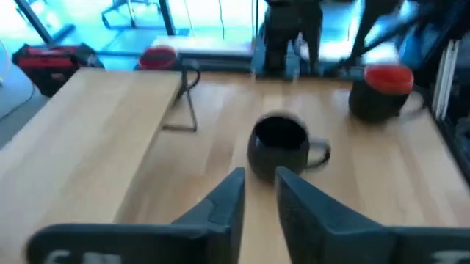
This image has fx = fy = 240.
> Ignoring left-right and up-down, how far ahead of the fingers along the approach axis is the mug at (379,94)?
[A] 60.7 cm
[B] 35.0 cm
B
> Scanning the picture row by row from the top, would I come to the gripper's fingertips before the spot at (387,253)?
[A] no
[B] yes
B
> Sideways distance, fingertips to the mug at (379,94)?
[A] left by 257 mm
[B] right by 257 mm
B
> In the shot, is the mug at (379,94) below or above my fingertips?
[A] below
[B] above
B
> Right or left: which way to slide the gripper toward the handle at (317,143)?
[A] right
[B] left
A
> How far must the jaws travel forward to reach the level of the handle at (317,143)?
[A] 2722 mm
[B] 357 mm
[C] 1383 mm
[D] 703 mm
B
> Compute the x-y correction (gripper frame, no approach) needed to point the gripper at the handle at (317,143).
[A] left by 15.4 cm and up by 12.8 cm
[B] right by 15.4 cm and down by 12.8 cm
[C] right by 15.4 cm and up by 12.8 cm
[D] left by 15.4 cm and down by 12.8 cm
B
